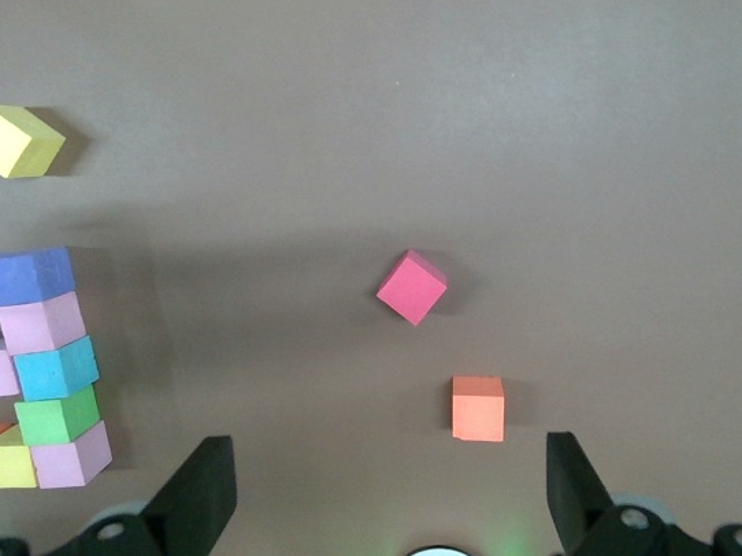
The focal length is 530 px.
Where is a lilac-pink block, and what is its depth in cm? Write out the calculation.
Pixel: (45, 326)
Endpoints: (37, 303), (46, 349)
Size in the image = sqrt((46 - 37)**2 + (349 - 303)**2) = 47 px
Actual size ~ 5.7 cm
Depth = focal length * actual size / size in the image = 530 * 5.7 / 47 = 64.3 cm
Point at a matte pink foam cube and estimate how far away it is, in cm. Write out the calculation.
Pixel: (414, 286)
Endpoints: (396, 309), (431, 264)
Size in the image = sqrt((431 - 396)**2 + (309 - 264)**2) = 57 px
Actual size ~ 6.8 cm
Depth = focal length * actual size / size in the image = 530 * 6.8 / 57 = 63.2 cm
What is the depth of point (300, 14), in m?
0.622
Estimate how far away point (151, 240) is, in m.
0.676
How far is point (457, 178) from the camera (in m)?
0.648
